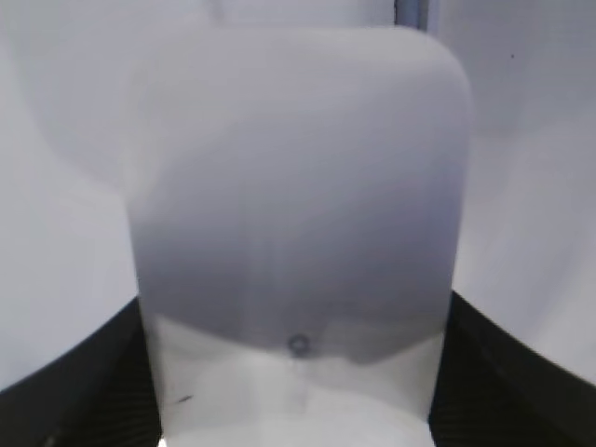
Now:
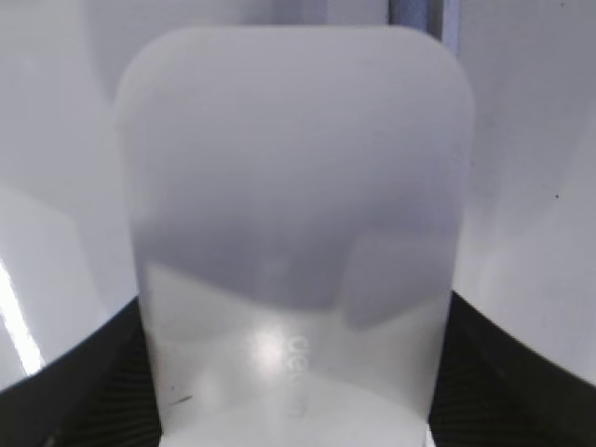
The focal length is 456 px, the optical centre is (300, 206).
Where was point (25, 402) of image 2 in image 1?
on the gripper
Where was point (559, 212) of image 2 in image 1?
[515, 71]
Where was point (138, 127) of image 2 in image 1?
out of view
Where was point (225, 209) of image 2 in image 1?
out of view
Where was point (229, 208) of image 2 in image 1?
out of view
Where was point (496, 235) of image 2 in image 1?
[469, 84]
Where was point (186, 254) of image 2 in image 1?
out of view
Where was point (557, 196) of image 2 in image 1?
[513, 56]
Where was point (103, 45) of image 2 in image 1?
out of view
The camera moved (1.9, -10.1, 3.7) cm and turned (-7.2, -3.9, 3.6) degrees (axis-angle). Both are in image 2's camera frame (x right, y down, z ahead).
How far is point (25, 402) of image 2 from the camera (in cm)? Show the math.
Match in image 1: it moves with the camera, so can't triangulate
Estimated depth ~ 6.7 cm
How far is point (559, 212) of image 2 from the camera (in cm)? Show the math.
Match in image 1: (515, 71)
Lens distortion: small
Without the rotation = (515, 71) rotated by (7.2, 3.9, -3.6) degrees = (555, -16)
Parallax in y = -16 - 212 = -228 px
Pixels from centre = -16 - 206 = -222 px
Depth = (focal length * move down - pixels from centre * move ahead) / parallax = (456 * (-10.1) - (-222) * 3.7) / (-228) = (-4605.6 - (-821.4)) / (-228) = -3784.2 / (-228) = 16.6 cm
